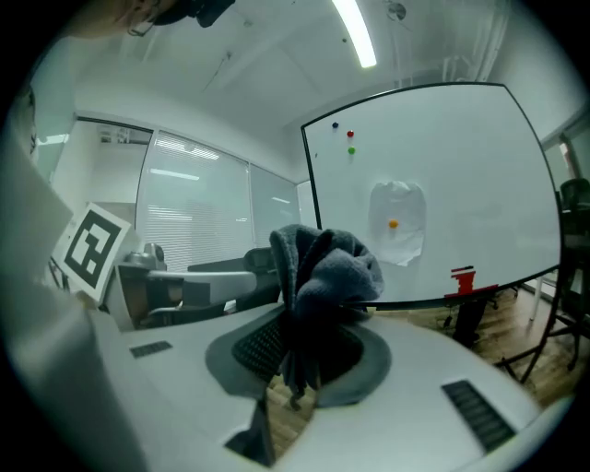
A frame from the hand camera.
The 3D distance between the bunched dark blue cloth @ x=324, y=272 and point x=311, y=112 comes to 136.4 inches.
Of the bunched dark blue cloth @ x=324, y=272 and point x=404, y=174, the one with the larger depth is point x=404, y=174.
Between point x=310, y=124 and point x=295, y=125, the one that comes first in depth is point x=310, y=124.
From the viewpoint of this photo, point x=216, y=127 is 55.1 inches away.
Point x=260, y=226 lies at roughly 77.3 inches from the camera.
Seen from the camera, point x=311, y=112 lies further off than point x=183, y=275 by about 88.5 inches.
Point x=404, y=174 and point x=295, y=125 sit about 124.0 inches from each other.
Point x=183, y=275 and point x=310, y=124 are 32.1 inches apart.
